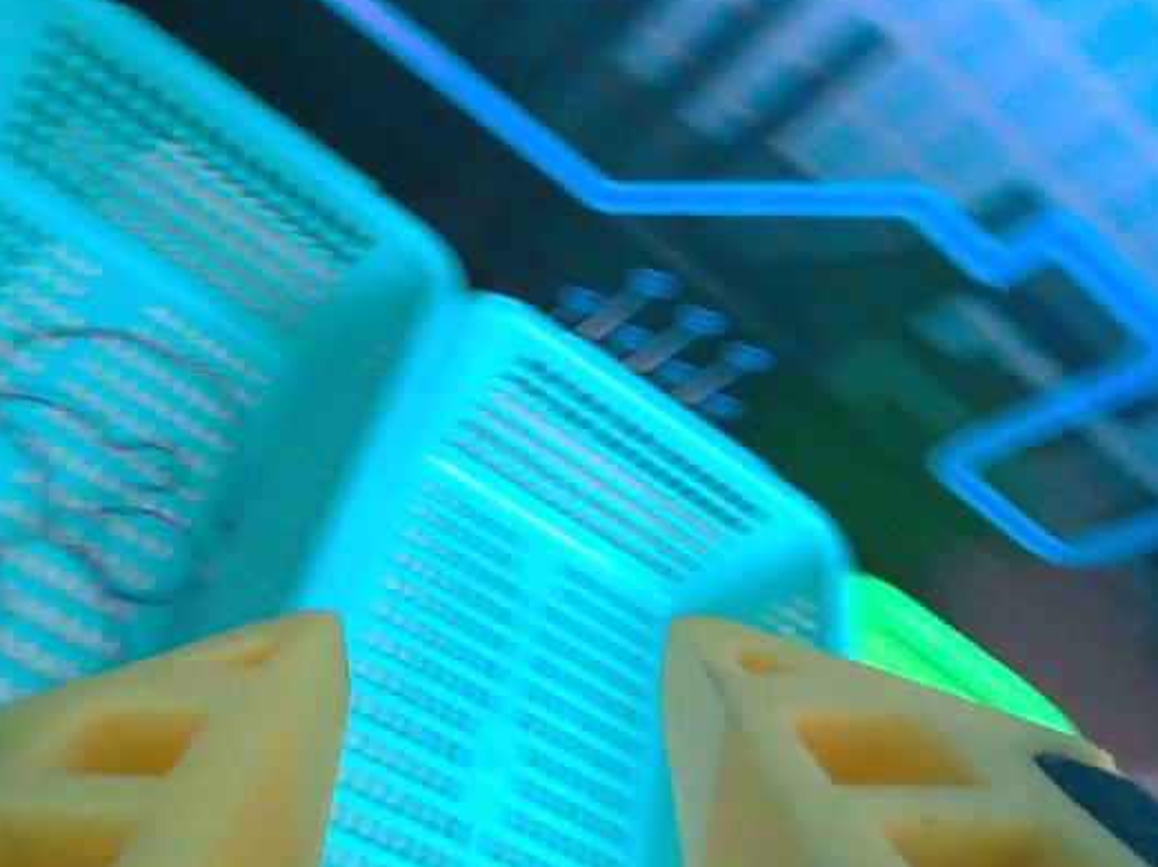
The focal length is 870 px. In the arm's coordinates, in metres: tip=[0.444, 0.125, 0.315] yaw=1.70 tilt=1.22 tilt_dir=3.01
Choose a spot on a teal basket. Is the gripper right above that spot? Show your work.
Teal basket: pixel (141, 390)
Spot straight below the gripper: below the picture
Offset right in the picture ~ -0.004 m
Offset up in the picture ~ 0.201 m
Picture right, in the arm's axes = (cos(yaw), sin(yaw)) = (cos(1.70), sin(1.70)) = (-0.129, 0.992)
Picture up, in the arm's axes = (-sin(yaw), cos(yaw)) = (-0.992, -0.129)
Move = offset right * picture right + offset up * picture up = -0.004 * (-0.129, 0.992) + 0.201 * (-0.992, -0.129) = (-0.199, -0.030) m
New position = tip + move = (0.444, 0.125) + (-0.199, -0.030) = (0.245, 0.095) m
Distance to move = sqrt((-0.199)**2 + (-0.030)**2) = 0.201 m
Lined up (within 0.02 m)? 0.201 >= 0.02, so no
